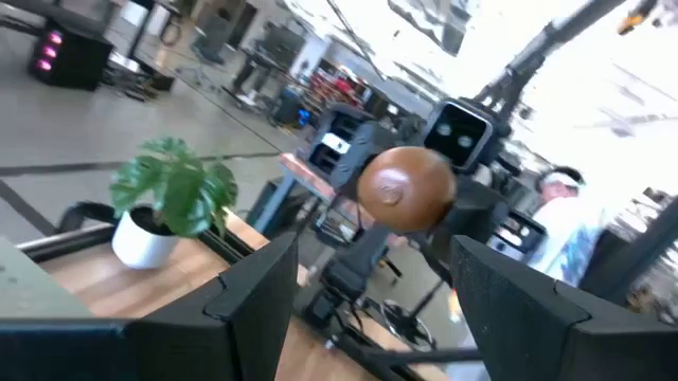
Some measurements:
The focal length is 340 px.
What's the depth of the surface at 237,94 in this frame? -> About 526.8 cm
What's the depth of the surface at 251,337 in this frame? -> About 6.7 cm
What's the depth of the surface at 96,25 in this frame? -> About 322.6 cm
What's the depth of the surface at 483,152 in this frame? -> About 27.1 cm
